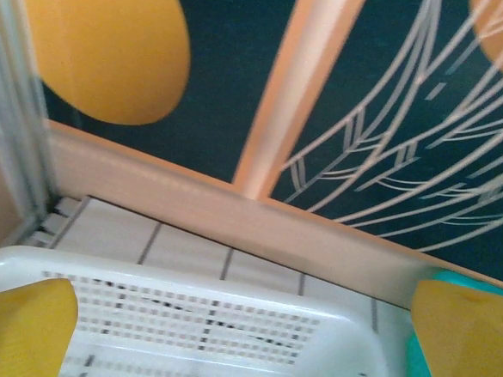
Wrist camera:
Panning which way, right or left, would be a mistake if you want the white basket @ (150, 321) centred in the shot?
right
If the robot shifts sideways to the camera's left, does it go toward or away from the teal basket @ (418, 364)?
away from
